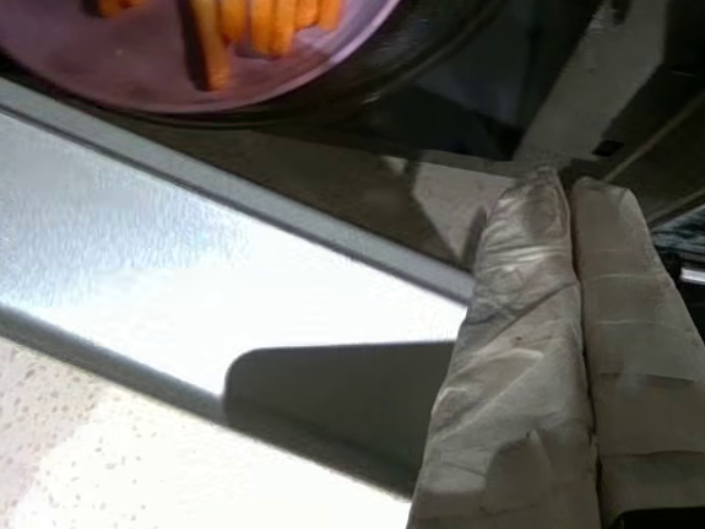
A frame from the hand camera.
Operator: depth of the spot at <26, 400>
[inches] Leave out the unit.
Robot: 15.9
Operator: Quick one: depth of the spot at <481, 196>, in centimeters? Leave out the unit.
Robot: 39.7
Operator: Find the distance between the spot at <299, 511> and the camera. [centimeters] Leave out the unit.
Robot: 39.3
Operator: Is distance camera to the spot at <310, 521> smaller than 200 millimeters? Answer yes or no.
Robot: no
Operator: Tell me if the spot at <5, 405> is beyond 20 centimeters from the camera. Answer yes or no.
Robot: yes
